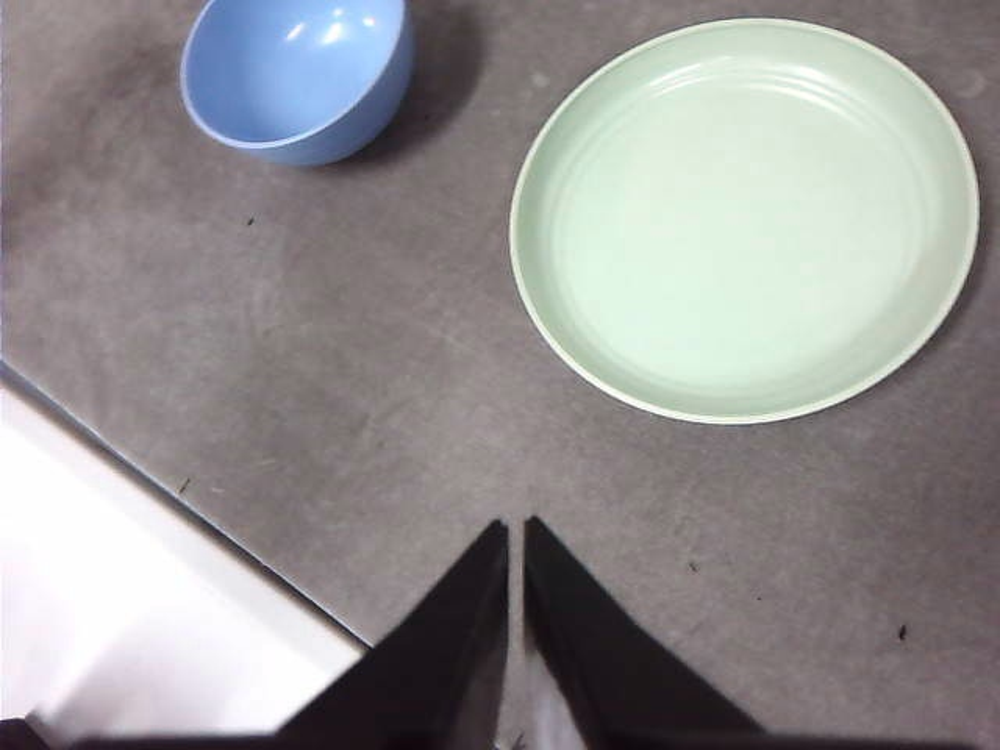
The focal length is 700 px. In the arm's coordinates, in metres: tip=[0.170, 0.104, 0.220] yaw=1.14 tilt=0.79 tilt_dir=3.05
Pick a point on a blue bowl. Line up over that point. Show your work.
Blue bowl: pixel (292, 82)
Where the gripper would land: (656, 601)
Offset right in the picture ≈ -0.198 m
Offset up in the picture ≈ 0.303 m
Picture right, in the arm's axes = (cos(yaw), sin(yaw)) = (cos(1.14), sin(1.14)) = (0.418, 0.909)
Picture up, in the arm's axes = (-sin(yaw), cos(yaw)) = (-0.909, 0.418)
Move = offset right × picture right + offset up × picture up = -0.198 × (0.418, 0.909) + 0.303 × (-0.909, 0.418) = (-0.358, -0.053) m
Goal = tip + move = (0.170, 0.104) + (-0.358, -0.053) = (-0.188, 0.051) m
Length of the move = √((-0.358)² + (-0.053)²) = 0.362 m
Lined up to begin with (within 0.02 m)? 0.362 ≥ 0.02, so no
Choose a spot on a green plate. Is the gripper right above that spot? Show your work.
Green plate: pixel (744, 217)
Where the gripper would land: (656, 601)
Offset right in the picture ≈ 0.054 m
Offset up in the picture ≈ 0.175 m
Picture right, in the arm's axes = (cos(yaw), sin(yaw)) = (cos(1.14), sin(1.14)) = (0.418, 0.909)
Picture up, in the arm's axes = (-sin(yaw), cos(yaw)) = (-0.909, 0.418)
Move = offset right × picture right + offset up × picture up = 0.054 × (0.418, 0.909) + 0.175 × (-0.909, 0.418) = (-0.137, 0.122) m
Goal = tip + move = (0.170, 0.104) + (-0.137, 0.122) = (0.033, 0.226) m
Length of the move = √((-0.137)² + 0.122²) = 0.183 m
Lined up (within 0.02 m)? 0.183 ≥ 0.02, so no
